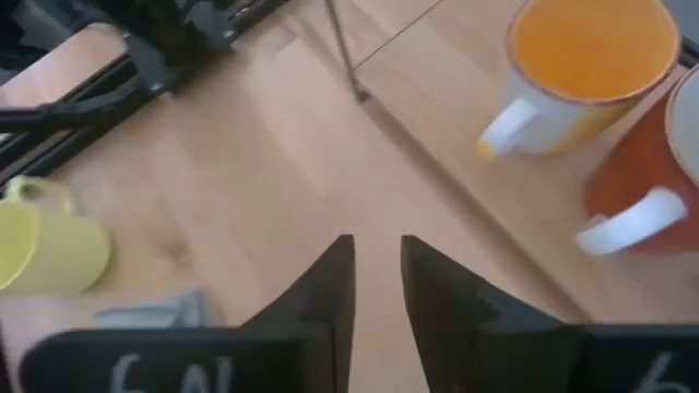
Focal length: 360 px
1. How far away does pixel 606,305 sit from the point where this was shot?
Options: 24.7 centimeters | 35.9 centimeters
24.7 centimeters
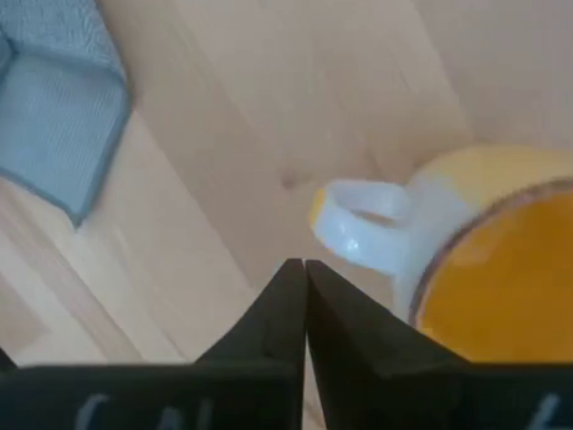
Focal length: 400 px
2. How far away does pixel 494,92 sit from the point where this was shot?
Options: 51.4 centimeters | 85.2 centimeters | 18.8 centimeters | 31.1 centimeters
18.8 centimeters
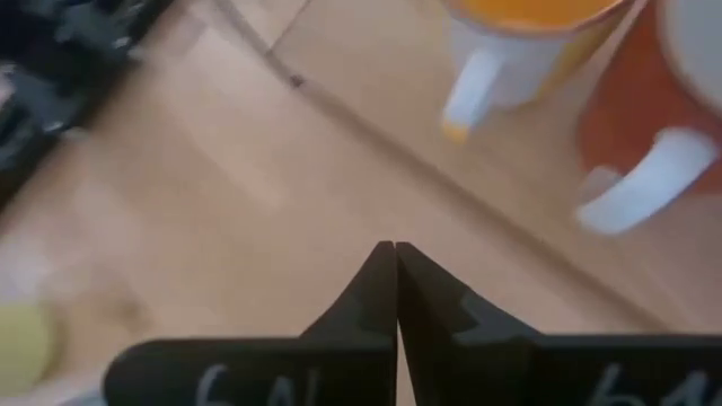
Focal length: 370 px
3. How far away does pixel 144,272 sit from the point where this was shot?
Options: 33.6 centimeters | 62.9 centimeters
33.6 centimeters
